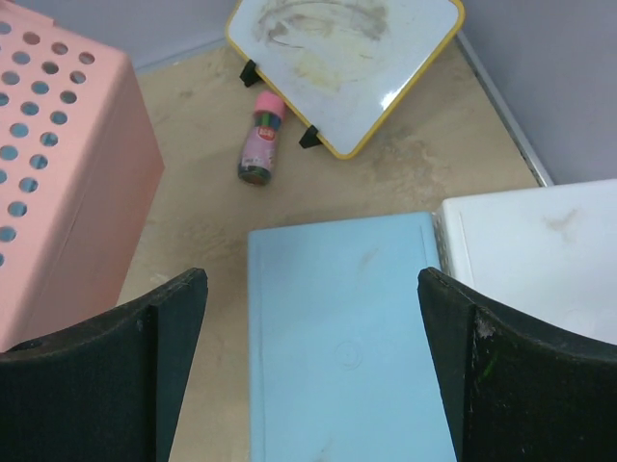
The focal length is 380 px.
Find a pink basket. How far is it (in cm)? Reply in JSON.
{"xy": [82, 163], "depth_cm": 22.2}
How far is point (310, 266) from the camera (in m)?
0.378
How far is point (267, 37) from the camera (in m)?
0.521
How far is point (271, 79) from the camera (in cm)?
52.3
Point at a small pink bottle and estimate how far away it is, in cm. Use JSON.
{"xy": [255, 166], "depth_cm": 46.9}
